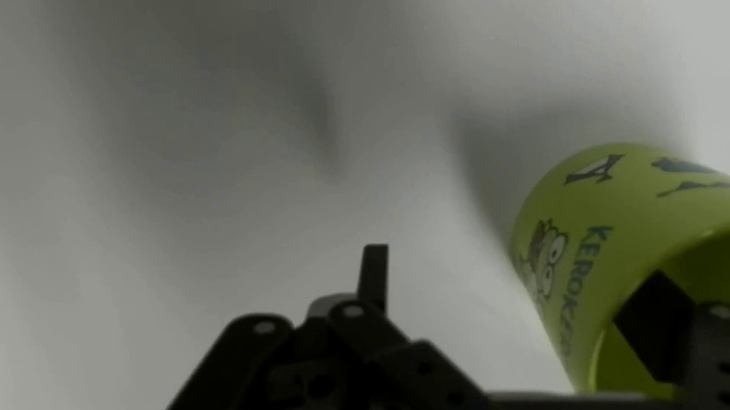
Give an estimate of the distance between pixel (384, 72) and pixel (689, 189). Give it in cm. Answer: 11.4 centimetres
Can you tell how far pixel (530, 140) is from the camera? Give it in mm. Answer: 217 millimetres
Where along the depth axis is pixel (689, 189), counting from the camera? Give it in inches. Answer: 6.2 inches
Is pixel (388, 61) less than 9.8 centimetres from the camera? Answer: no
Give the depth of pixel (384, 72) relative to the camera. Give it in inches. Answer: 8.3 inches
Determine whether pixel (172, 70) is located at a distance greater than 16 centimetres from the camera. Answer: yes
